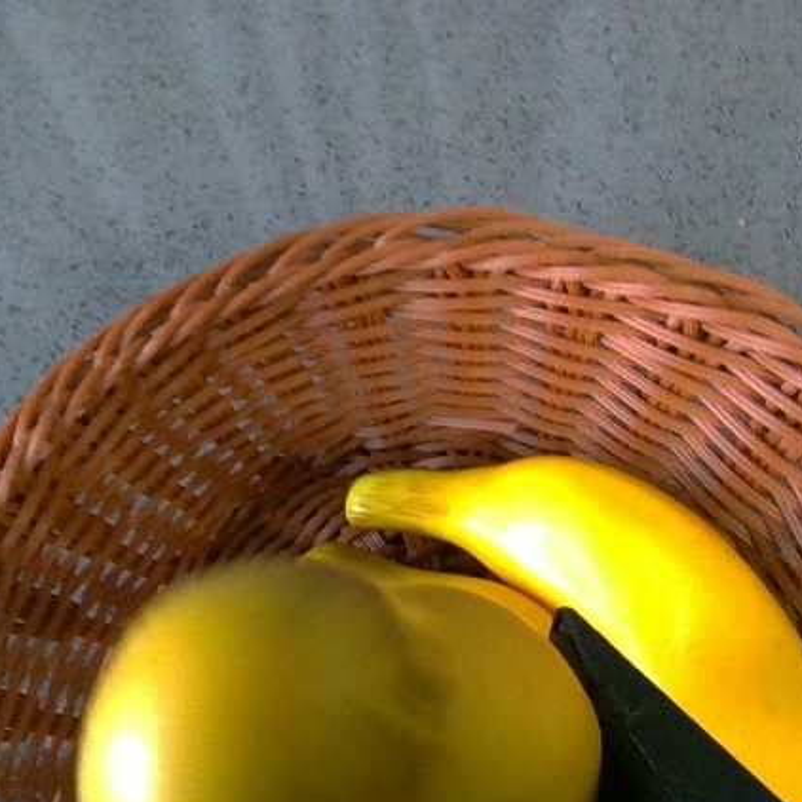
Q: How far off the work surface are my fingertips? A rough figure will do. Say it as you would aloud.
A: eleven centimetres
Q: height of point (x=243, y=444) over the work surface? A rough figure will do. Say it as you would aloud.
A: three centimetres
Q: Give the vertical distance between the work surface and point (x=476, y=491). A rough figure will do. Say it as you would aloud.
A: four centimetres
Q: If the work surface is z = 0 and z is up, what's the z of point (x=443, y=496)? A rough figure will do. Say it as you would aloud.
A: four centimetres
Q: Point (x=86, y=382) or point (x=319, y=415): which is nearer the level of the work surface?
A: point (x=319, y=415)
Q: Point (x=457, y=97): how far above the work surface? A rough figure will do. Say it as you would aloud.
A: zero centimetres
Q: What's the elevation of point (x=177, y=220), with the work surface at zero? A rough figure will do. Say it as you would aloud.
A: zero centimetres
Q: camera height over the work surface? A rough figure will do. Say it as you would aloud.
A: twenty-one centimetres
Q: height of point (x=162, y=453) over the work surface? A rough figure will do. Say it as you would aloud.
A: four centimetres
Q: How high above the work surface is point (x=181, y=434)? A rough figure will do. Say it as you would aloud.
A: four centimetres
